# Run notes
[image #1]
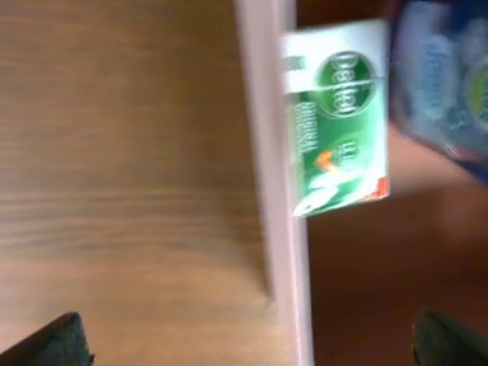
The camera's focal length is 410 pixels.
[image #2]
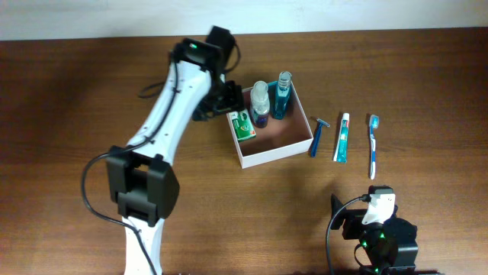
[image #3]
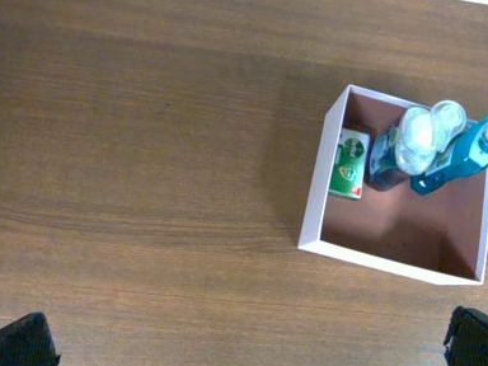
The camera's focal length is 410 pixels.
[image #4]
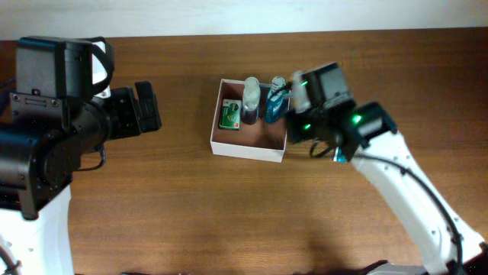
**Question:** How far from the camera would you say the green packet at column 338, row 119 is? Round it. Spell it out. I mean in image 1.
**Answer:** Eighteen centimetres.

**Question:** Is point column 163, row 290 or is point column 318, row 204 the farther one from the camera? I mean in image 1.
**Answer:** Point column 163, row 290.

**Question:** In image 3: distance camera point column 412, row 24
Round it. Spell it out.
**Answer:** Sixty-two centimetres.

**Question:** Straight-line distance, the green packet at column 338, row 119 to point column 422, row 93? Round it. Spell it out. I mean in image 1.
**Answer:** Four centimetres.

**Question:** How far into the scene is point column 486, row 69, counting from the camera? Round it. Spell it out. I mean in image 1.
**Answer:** Thirteen centimetres.

